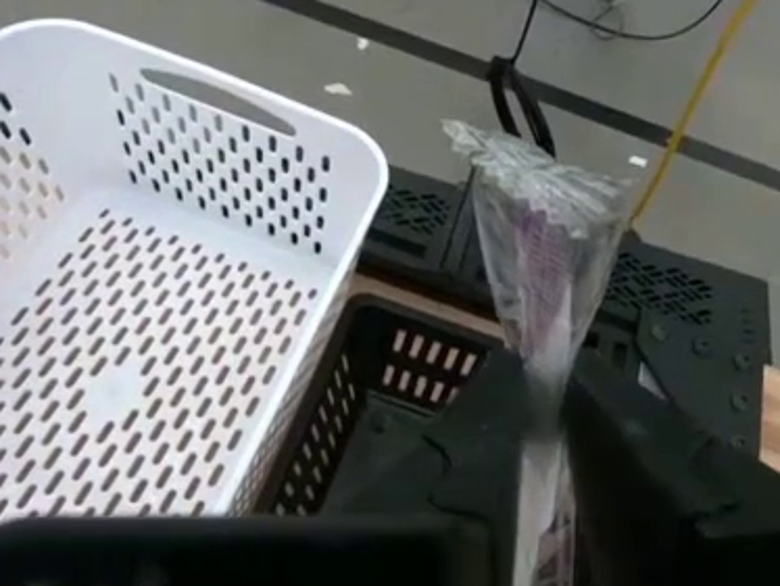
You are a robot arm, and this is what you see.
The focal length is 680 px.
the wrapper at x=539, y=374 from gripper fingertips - 0.9 cm.
